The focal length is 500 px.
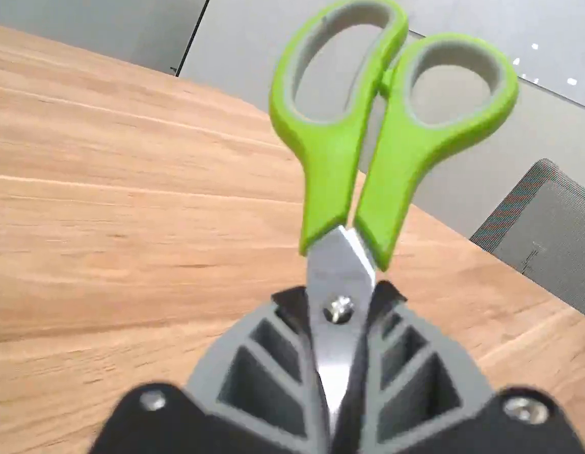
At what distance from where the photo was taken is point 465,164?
2555mm

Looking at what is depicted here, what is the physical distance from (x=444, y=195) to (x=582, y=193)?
176.8 centimetres

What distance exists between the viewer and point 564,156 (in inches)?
87.11

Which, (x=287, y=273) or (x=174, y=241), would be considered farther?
(x=287, y=273)

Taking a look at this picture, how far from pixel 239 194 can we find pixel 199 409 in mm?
441

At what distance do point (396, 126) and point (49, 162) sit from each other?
0.34 m

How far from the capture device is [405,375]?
0.09 metres

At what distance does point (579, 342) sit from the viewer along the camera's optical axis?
56.3 cm

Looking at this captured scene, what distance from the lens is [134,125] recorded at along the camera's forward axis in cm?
56.6

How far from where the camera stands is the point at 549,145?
2259 millimetres

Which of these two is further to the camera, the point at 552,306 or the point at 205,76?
the point at 205,76

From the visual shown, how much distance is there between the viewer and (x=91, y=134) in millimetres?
486

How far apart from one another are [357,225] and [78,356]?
17.6 cm

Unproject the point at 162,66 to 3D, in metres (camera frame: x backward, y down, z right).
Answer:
(-2.264, -0.741, -0.617)

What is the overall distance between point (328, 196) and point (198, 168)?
43.7 cm

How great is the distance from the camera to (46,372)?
0.22 m

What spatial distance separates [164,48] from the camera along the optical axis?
222.3cm

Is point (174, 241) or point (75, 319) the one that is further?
point (174, 241)

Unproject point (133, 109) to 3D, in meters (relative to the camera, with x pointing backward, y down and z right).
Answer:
(-0.626, -0.147, -0.206)

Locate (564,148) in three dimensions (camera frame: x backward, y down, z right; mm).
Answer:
(-2208, -358, 1298)

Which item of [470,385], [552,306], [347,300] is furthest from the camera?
[552,306]

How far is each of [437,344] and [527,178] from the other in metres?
0.99

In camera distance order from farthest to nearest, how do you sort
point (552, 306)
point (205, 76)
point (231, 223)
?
point (205, 76), point (552, 306), point (231, 223)
